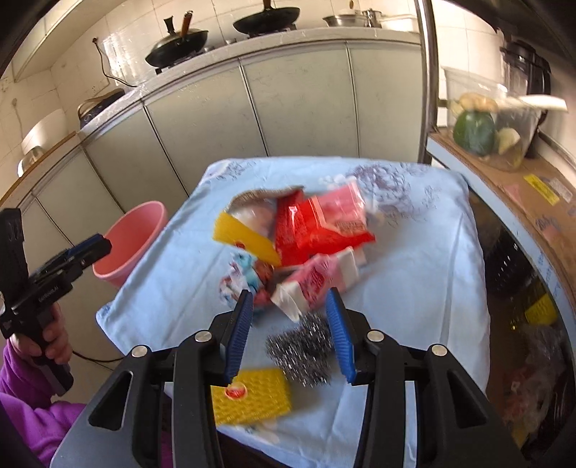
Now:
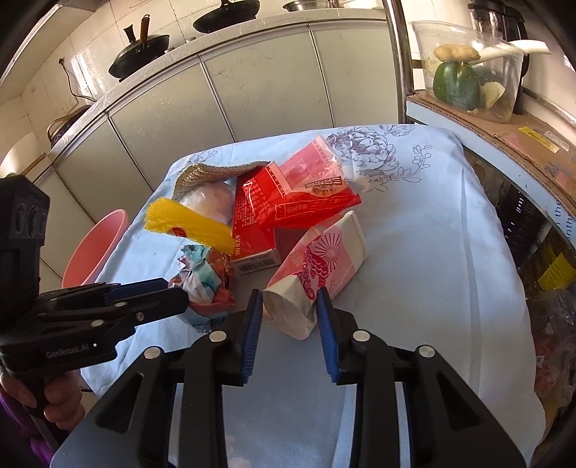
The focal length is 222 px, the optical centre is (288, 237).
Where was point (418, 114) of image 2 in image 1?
[436, 152]
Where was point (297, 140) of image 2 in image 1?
[328, 167]
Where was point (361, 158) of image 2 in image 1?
[380, 193]
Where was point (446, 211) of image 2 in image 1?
[440, 249]
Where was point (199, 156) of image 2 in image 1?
[238, 164]
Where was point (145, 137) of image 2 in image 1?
[179, 130]
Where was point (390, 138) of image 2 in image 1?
[407, 177]
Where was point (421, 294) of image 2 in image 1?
[407, 311]
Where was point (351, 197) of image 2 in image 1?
[366, 238]
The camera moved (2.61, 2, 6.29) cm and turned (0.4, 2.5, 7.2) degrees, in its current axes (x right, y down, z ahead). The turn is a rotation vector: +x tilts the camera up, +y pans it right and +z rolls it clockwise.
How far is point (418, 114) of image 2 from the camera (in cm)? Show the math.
In image 1: (436, 152)
Lens distortion: too large to triangulate
Estimated depth: about 32.3 cm
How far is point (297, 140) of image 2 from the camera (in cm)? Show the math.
In image 1: (328, 167)
Lens distortion: too large to triangulate
Estimated depth: about 32.8 cm
